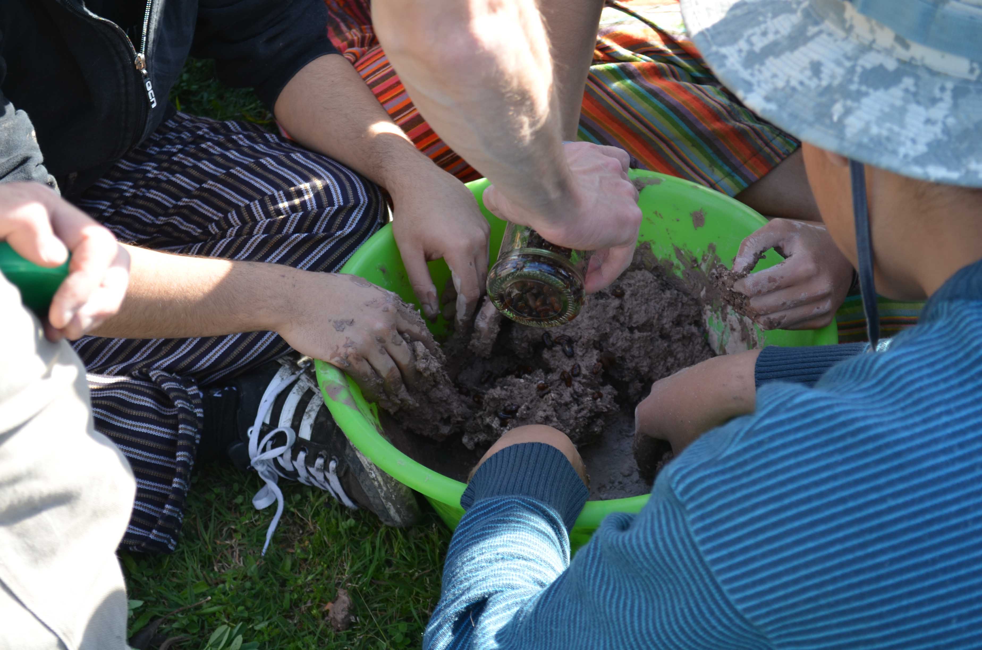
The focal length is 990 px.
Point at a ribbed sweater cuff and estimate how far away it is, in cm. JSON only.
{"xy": [530, 479], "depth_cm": 65.2}
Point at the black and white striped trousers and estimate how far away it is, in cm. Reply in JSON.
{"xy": [213, 222], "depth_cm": 87.5}
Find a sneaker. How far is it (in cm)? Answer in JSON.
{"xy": [307, 446], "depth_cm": 83.7}
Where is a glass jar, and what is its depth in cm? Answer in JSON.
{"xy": [537, 279], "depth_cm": 69.9}
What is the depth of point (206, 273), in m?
0.739
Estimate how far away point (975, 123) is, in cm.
48.9
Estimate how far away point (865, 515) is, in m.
0.483
